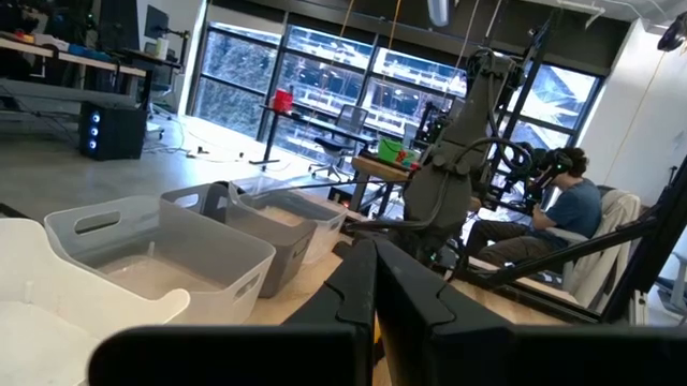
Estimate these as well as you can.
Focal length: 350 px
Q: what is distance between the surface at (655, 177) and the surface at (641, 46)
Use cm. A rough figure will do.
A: Approximately 127 centimetres
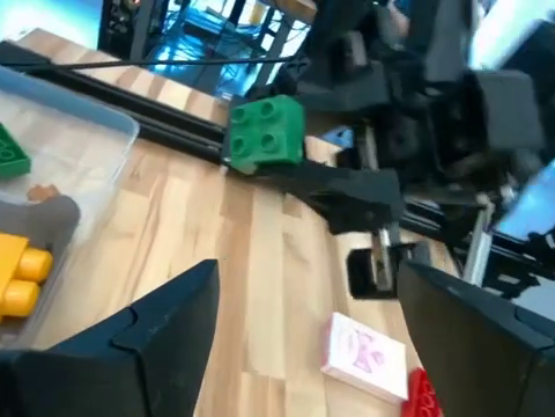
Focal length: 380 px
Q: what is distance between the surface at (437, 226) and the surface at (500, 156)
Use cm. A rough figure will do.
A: Approximately 50 centimetres
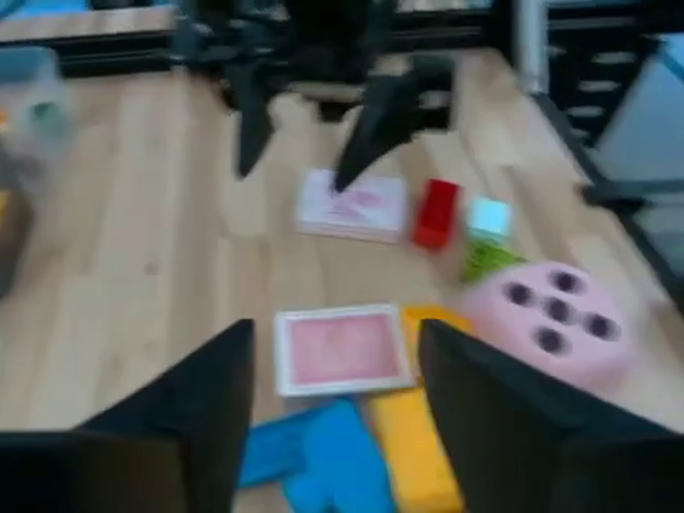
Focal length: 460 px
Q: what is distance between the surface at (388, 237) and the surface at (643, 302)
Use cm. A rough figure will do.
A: Approximately 21 centimetres
